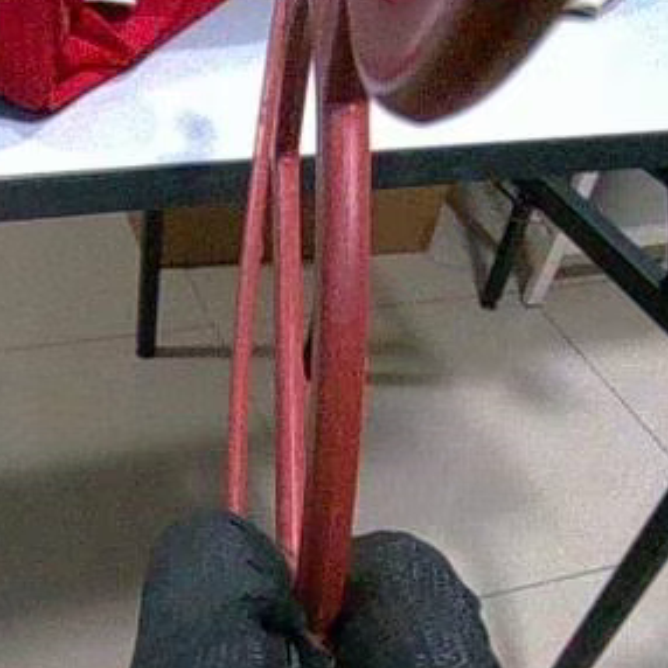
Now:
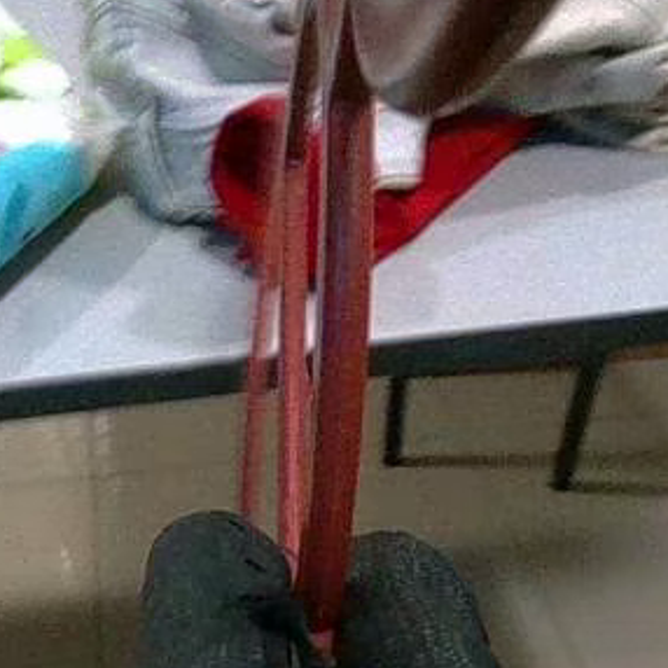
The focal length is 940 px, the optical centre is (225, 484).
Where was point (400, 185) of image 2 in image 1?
[111, 3]
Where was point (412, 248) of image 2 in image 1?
[132, 76]
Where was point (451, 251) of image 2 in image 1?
[183, 82]
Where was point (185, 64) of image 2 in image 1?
out of view
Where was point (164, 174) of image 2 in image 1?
out of view
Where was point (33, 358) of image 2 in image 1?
out of view
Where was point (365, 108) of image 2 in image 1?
on the gripper
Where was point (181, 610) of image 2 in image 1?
on the gripper
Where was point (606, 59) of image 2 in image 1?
out of view
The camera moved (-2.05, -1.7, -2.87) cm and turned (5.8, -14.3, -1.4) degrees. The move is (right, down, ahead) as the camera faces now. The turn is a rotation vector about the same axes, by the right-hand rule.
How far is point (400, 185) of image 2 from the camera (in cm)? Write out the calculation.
In image 1: (111, 3)
Lens distortion: small
With the camera's turn undone = (111, 3) rotated by (-5.8, 14.3, 1.4) degrees = (357, 117)
Disparity in y = 117 - 185 = -68 px
Pixels from centre = 117 - 484 = -367 px
Depth = (focal length · move down - pixels from centre · move ahead) / disparity = (940 · (-1.7) - (-367) · (-2.87)) / (-68) = (-1598 - 1053.29) / (-68) = -2651.29 / (-68) = 39.0 cm
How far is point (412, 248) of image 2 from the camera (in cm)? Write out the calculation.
In image 1: (132, 76)
Lens distortion: small
With the camera's turn undone = (132, 76) rotated by (-5.8, 14.3, 1.4) degrees = (376, 183)
Disparity in y = 183 - 248 = -65 px
Pixels from centre = 183 - 484 = -301 px
Depth = (focal length · move down - pixels from centre · move ahead) / disparity = (940 · (-1.7) - (-301) · (-2.87)) / (-65) = (-1598 - 863.87) / (-65) = -2461.87 / (-65) = 37.9 cm
